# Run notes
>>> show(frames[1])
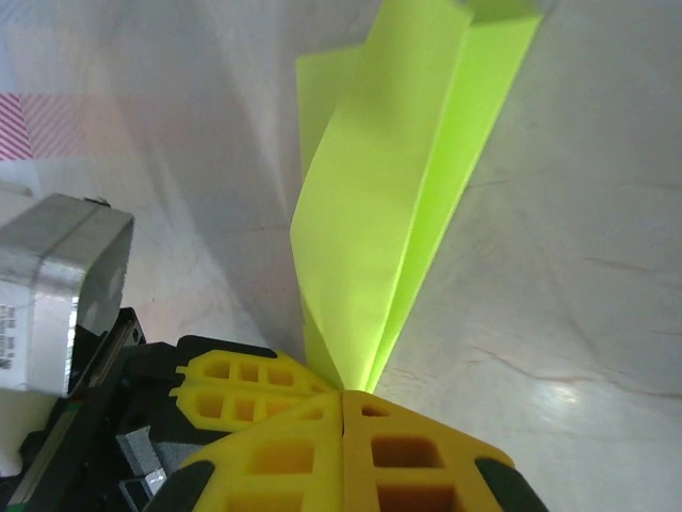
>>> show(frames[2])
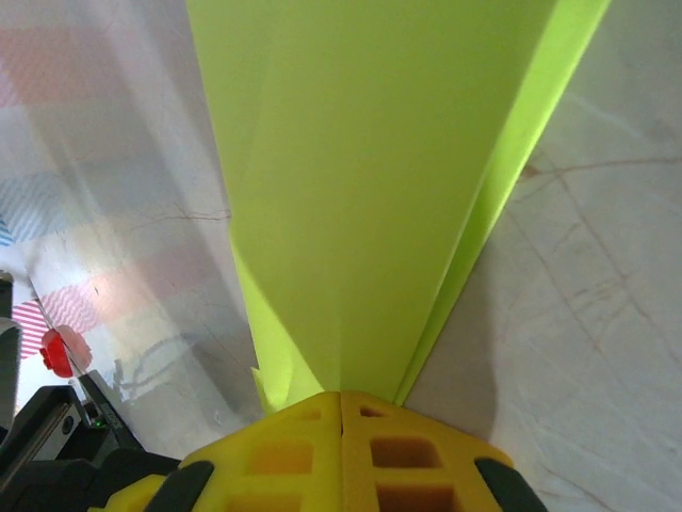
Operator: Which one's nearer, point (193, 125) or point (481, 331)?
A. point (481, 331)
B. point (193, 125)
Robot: A
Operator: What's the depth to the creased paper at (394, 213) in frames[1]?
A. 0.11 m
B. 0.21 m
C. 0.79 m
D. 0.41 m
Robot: A
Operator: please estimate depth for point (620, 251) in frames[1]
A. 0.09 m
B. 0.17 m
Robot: A
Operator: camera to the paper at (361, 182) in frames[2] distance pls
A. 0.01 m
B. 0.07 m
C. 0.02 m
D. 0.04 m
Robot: B
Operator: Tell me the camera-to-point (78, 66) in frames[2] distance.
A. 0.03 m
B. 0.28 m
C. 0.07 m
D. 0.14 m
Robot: D
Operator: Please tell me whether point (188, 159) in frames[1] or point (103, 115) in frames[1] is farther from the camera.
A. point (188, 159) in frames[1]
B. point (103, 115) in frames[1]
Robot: B
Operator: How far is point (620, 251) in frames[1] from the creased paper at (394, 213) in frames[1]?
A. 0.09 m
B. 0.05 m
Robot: B
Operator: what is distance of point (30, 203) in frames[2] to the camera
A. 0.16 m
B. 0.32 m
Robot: B
